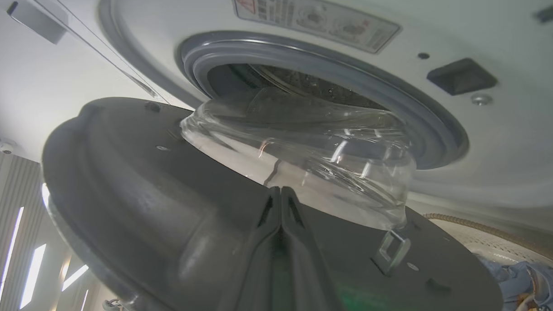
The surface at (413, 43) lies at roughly 4in from the camera.
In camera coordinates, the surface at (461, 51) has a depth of 4in.
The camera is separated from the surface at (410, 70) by 5in.
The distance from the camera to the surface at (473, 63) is 4in.
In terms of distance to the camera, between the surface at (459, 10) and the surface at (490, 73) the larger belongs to the surface at (490, 73).
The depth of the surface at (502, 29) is 4in.
